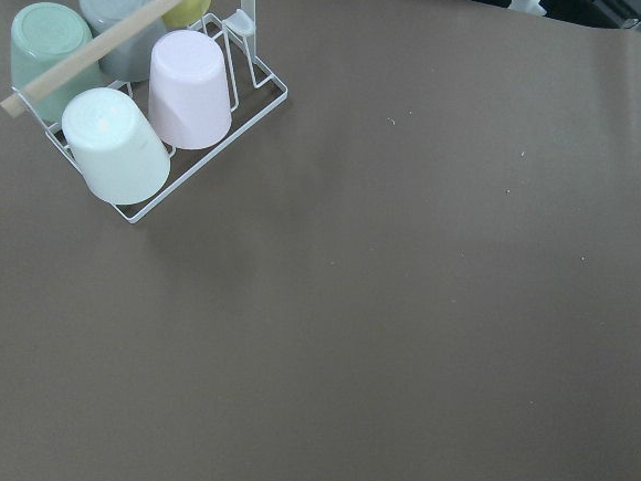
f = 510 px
1. From the camera, how far is pixel (343, 322)?
Roughly 22 inches.
2. distance pixel (448, 226) and pixel (53, 126)
Roughly 18 inches.
3. Which one is closer up, pixel (401, 460) or pixel (286, 2)?
Pixel (401, 460).
4. does pixel (574, 247) sit further than 40 inches away from the lens
(yes/no)
No.
5. Give me the depth of pixel (606, 257).
Roughly 24 inches.
